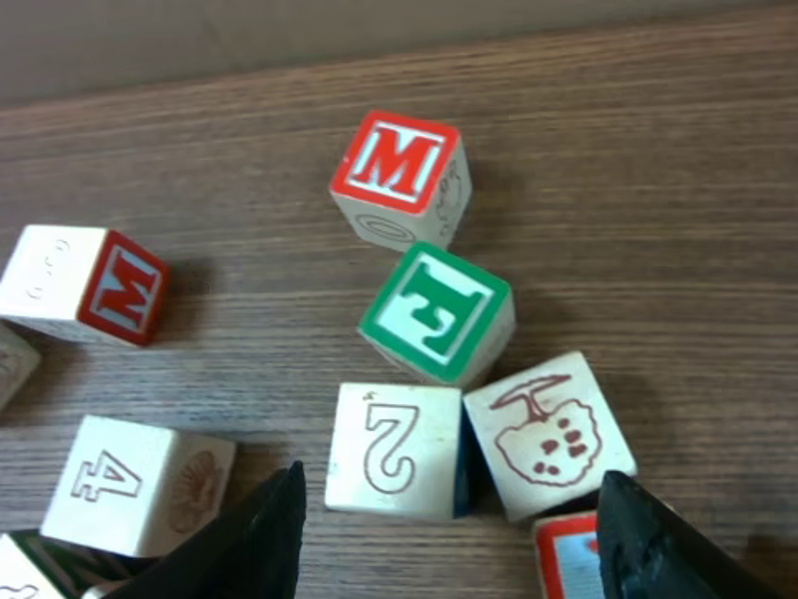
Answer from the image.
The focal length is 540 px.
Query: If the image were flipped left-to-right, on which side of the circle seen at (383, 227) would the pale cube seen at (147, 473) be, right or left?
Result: Right
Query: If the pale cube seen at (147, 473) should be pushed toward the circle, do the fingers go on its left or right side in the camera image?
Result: Left
